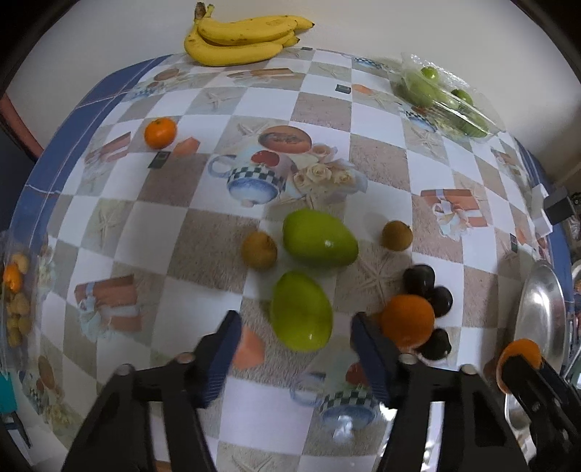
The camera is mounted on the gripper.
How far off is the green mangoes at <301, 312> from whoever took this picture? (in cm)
12.8 centimetres

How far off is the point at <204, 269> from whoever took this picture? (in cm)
16.4 centimetres

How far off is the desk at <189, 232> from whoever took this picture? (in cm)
17.1 centimetres

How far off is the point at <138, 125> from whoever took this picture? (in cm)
20.7 centimetres

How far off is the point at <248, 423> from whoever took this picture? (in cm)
13.1 centimetres

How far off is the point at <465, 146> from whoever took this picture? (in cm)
23.0 centimetres

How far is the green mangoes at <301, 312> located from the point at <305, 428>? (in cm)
9.8 centimetres

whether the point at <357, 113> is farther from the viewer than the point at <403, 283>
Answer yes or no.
yes

